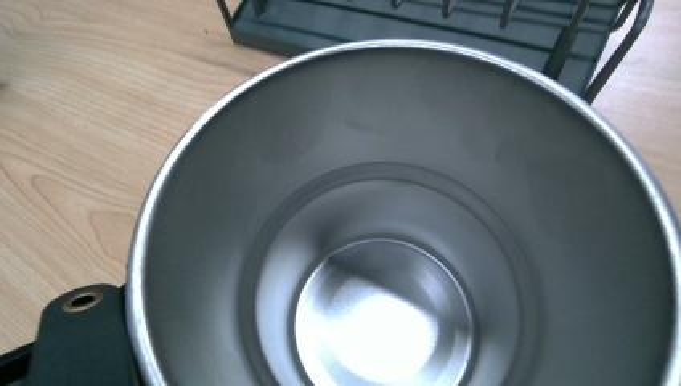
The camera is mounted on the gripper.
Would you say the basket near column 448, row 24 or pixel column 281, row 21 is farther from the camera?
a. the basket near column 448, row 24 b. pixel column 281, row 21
b. pixel column 281, row 21
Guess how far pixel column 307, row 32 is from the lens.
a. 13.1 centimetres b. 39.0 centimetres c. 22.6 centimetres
c. 22.6 centimetres
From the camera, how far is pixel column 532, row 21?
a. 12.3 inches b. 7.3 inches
b. 7.3 inches
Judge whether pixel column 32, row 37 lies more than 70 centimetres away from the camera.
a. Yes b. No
b. No
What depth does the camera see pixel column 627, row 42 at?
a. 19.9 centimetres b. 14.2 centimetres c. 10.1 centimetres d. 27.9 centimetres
b. 14.2 centimetres
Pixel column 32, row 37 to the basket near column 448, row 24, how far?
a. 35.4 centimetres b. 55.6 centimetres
a. 35.4 centimetres
